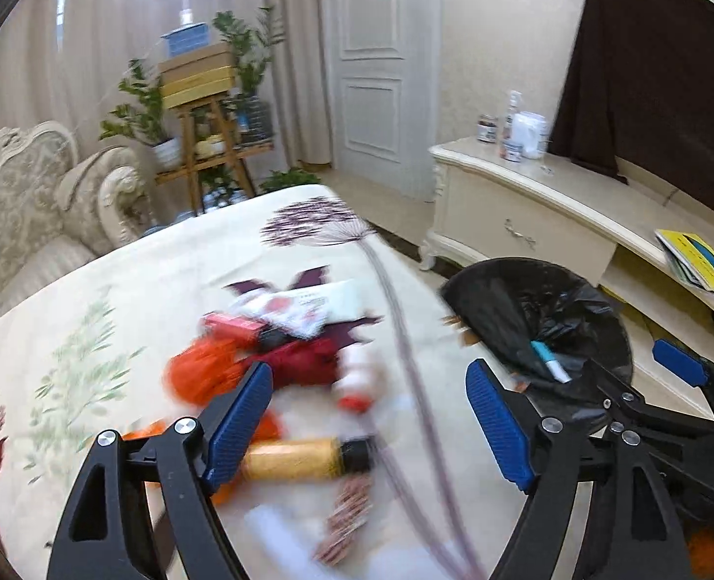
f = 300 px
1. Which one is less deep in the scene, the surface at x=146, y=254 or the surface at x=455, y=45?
surface at x=146, y=254
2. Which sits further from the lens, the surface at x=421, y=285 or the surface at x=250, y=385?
surface at x=421, y=285
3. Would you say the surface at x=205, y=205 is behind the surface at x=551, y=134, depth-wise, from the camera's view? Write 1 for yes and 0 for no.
1
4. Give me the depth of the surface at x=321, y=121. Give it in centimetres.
191.4
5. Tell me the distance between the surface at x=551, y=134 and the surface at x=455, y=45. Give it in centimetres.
66.1
